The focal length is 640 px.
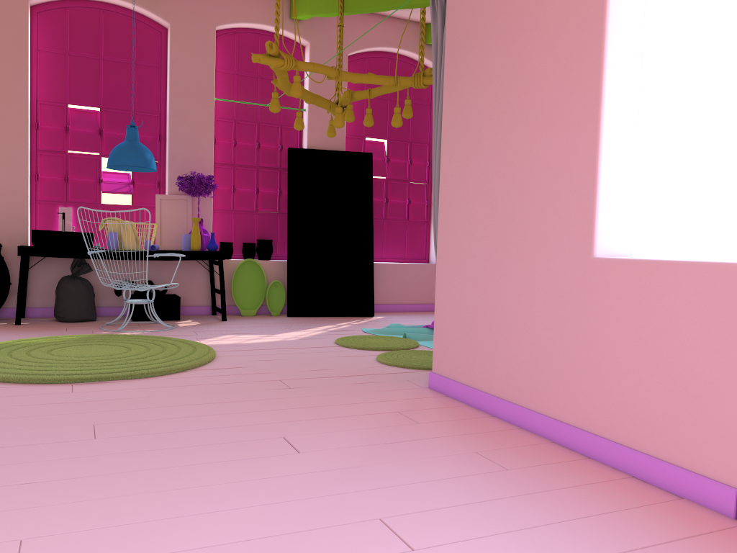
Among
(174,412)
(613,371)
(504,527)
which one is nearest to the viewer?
(504,527)

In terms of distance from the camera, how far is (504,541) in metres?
2.08

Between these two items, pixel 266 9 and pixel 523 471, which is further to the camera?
pixel 266 9

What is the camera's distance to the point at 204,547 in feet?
6.47

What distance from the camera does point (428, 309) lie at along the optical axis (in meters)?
9.41

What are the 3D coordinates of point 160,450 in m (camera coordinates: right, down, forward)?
(-0.93, 0.75, 2.86)

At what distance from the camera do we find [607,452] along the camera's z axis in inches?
112

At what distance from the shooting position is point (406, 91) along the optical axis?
9.29 meters

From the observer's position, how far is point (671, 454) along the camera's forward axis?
8.42 feet

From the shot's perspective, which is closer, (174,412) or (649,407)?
(649,407)

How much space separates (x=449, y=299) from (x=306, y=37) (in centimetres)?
561

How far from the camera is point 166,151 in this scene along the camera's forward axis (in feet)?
25.9

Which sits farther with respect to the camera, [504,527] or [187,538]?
[504,527]

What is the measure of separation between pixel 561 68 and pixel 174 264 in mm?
5860

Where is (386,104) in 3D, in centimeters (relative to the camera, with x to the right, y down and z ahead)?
(26, -258, 918)

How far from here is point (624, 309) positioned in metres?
2.79

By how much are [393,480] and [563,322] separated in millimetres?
1187

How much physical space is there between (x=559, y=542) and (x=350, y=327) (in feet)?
17.3

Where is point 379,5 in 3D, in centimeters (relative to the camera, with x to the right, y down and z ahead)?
(10, -254, 582)

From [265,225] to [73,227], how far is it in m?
2.39

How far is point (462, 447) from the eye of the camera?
3034 mm

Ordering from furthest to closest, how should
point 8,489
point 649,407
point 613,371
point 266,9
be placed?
point 266,9 → point 613,371 → point 649,407 → point 8,489

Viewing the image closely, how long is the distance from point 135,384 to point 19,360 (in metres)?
1.10
